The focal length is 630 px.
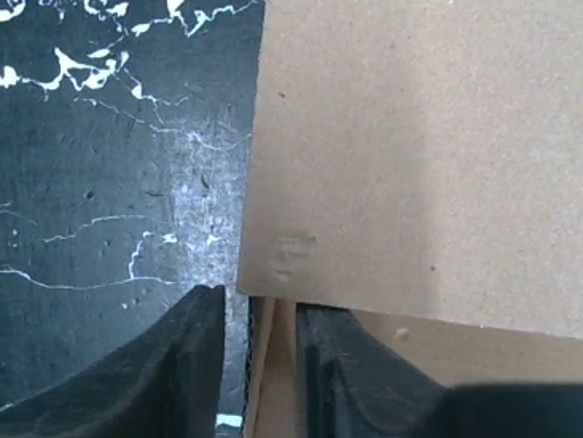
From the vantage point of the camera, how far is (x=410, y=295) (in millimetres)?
116

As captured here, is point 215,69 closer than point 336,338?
No

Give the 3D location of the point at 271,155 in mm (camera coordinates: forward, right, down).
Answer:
(113, -4, -11)

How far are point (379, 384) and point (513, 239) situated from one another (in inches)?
1.89

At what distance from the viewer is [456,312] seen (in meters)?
0.117

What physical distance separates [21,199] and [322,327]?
0.127 meters

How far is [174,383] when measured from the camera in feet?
0.293

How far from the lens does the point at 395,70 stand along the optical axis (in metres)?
0.110

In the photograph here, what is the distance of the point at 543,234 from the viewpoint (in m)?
0.112

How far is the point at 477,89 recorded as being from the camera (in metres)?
0.110

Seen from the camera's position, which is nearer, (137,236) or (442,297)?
(442,297)

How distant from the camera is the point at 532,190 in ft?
0.362

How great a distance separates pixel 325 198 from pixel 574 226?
44 mm

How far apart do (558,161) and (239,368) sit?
0.115m

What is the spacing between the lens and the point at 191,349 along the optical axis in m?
0.095

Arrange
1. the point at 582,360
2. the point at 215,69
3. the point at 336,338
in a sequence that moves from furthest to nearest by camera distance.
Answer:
1. the point at 215,69
2. the point at 582,360
3. the point at 336,338

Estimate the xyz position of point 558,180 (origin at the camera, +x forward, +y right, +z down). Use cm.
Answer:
(11.0, 4.7, -0.7)

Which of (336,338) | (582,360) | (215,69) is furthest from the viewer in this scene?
(215,69)

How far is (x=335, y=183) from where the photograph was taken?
0.113m

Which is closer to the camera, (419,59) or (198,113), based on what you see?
(419,59)

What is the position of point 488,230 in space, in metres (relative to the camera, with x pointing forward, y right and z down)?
(0.112, 0.035, 0.002)

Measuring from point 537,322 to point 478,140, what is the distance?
3.6 cm
